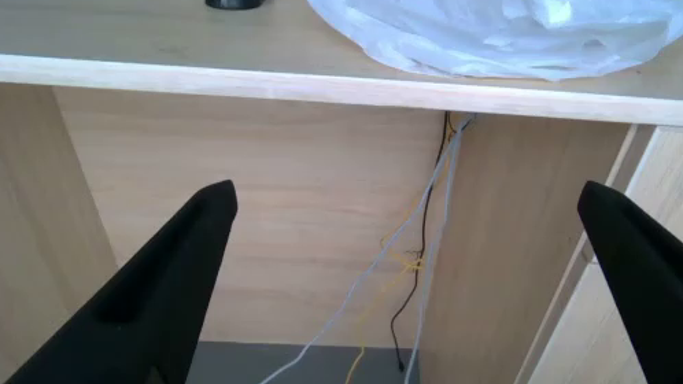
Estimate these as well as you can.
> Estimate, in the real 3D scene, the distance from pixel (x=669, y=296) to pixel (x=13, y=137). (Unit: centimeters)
About 89.8cm
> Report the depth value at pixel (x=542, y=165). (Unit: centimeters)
About 47.1cm
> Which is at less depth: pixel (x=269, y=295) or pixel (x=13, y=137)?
Pixel (x=13, y=137)
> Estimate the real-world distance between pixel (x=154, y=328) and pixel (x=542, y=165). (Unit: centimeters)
About 46.4cm
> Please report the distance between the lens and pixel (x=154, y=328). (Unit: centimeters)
About 8.4cm
